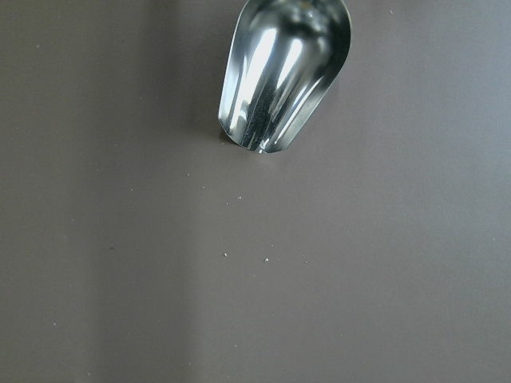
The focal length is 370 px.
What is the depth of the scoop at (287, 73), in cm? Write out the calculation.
Physical size ≈ 9.2 cm
Edges: (227, 60), (332, 83)
Apparent size = sqrt((332 - 227)^2 + (83 - 60)^2) = 107 px
Depth = focal length * physical size / apparent size = 370 * 9.2 / 107 = 31.8 cm
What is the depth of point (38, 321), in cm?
34.5
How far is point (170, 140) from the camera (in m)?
0.346
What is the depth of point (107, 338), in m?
0.347
